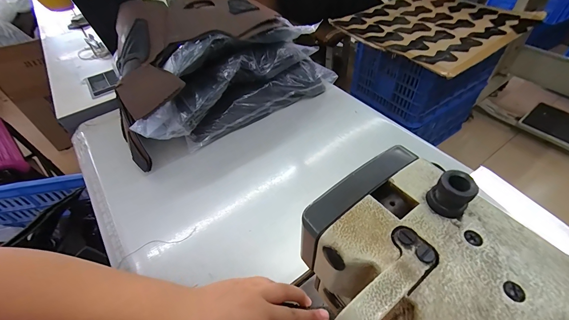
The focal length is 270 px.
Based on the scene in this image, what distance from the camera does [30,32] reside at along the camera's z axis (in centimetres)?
112.9

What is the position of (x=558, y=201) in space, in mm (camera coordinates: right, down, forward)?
(1241, 186, 1220)

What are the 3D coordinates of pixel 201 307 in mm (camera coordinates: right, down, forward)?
(-78, 138, 251)

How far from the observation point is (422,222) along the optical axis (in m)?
0.126

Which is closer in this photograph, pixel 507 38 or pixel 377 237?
pixel 377 237

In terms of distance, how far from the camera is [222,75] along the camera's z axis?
1.417 feet

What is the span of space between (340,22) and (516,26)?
0.680 m

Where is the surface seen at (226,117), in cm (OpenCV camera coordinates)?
(-10.3, -7.6, 47.5)

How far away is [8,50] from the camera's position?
1.130 m

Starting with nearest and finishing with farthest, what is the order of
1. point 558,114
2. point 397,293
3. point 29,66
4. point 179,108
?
point 397,293, point 179,108, point 29,66, point 558,114

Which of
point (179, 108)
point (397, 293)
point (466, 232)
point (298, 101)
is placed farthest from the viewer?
point (298, 101)

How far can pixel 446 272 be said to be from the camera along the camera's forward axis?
111 mm

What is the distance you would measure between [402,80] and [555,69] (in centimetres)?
113.5

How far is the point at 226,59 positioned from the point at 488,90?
1.855 meters

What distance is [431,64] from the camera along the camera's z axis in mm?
933

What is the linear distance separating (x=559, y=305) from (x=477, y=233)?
34mm

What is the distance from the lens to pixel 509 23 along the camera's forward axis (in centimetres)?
108.2

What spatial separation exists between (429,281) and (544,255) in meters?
0.053

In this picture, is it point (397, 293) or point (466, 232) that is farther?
point (466, 232)

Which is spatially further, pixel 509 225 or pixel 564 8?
pixel 564 8

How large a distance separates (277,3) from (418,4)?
745 millimetres

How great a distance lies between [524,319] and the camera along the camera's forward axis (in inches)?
3.90

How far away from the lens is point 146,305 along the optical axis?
0.238m
